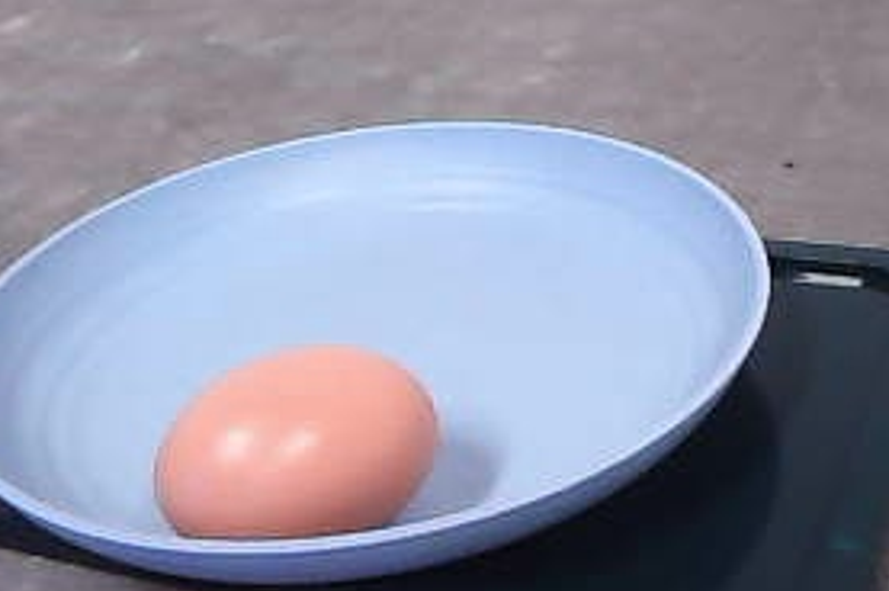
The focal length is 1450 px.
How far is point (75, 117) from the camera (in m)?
0.549
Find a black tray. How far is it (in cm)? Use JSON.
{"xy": [739, 554], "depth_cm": 30.4}
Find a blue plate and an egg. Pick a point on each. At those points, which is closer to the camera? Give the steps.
Blue plate: at (563, 277), depth ≈ 39.6 cm
Egg: at (306, 441), depth ≈ 28.9 cm
Depths: 28.9 < 39.6
Closer to the camera: egg
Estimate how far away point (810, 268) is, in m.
0.401
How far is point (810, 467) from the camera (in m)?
0.328
